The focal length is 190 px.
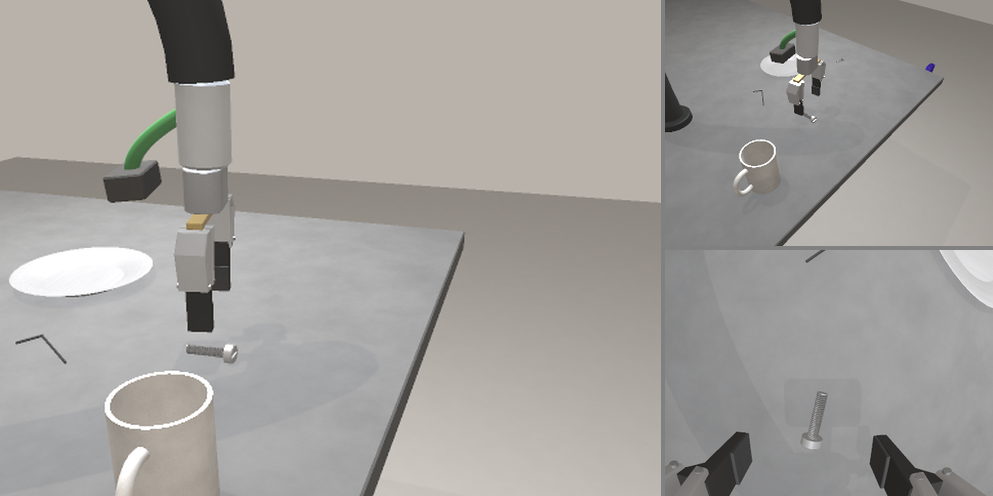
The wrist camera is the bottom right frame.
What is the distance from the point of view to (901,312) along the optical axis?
6.84 inches

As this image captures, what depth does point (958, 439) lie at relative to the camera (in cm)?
19.5

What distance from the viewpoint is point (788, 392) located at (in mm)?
172

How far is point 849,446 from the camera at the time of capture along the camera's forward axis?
0.18 metres

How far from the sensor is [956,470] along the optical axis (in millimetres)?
201

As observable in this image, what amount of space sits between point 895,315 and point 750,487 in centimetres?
23.7

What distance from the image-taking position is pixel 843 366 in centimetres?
17.4

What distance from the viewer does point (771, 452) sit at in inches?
6.93

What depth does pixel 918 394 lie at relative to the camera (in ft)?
0.60

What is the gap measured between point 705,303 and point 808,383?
12.9 centimetres

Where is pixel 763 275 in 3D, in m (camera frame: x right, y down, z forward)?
(-0.060, -0.091, 0.159)

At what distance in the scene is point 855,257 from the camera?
0.541ft

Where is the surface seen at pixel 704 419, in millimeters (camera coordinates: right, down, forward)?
(-127, 49, 167)

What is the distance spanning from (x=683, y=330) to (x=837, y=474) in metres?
0.22

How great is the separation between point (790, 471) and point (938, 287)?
251mm

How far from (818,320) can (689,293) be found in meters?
0.14

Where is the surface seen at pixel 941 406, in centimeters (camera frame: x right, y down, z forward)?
(12.4, 3.6, 18.7)
